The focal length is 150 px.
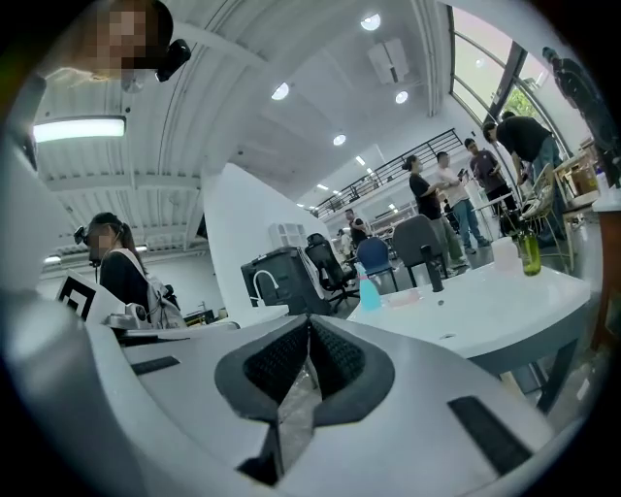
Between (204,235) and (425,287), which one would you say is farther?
(204,235)

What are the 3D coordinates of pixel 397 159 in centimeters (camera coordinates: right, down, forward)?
(340.5, -341.0, 482.9)

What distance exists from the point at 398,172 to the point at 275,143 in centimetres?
482.1

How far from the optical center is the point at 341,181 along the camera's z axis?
283.36 inches

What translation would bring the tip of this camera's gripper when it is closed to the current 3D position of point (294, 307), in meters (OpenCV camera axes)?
(-0.168, 0.592, 1.362)

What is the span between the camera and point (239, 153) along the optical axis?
4583 millimetres

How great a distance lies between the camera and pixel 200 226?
2.982m

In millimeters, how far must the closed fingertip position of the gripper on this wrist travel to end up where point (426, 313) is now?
427

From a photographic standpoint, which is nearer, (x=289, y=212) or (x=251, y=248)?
(x=251, y=248)

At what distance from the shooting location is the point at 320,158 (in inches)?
244.61

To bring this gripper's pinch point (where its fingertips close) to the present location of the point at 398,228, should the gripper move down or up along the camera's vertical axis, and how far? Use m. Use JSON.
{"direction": "up", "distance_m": 0.205}

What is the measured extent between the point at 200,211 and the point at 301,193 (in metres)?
5.896

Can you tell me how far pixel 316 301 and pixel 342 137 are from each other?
5434mm

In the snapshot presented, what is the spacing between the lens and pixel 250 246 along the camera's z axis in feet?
8.362

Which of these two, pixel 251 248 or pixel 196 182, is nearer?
pixel 196 182

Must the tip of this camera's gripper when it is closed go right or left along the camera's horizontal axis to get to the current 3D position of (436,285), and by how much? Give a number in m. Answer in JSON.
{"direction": "right", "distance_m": 0.462}

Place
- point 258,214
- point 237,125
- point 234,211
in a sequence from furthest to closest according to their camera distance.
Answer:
point 258,214
point 234,211
point 237,125

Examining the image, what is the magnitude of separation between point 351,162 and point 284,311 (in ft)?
23.441

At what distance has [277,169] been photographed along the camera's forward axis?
608.8 centimetres

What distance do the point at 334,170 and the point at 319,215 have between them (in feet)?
7.859

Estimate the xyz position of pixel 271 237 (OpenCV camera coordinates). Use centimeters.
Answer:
(-86.1, -18.3, 309.1)

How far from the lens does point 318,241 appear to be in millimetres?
1918

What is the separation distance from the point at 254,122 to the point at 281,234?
3942mm

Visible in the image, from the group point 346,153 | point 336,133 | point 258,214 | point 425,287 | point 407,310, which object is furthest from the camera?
point 346,153

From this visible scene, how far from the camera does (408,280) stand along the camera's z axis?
1.973m

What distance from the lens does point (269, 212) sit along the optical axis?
129.67 inches

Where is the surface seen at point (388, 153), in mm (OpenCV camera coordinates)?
(3236, -3851, 5136)
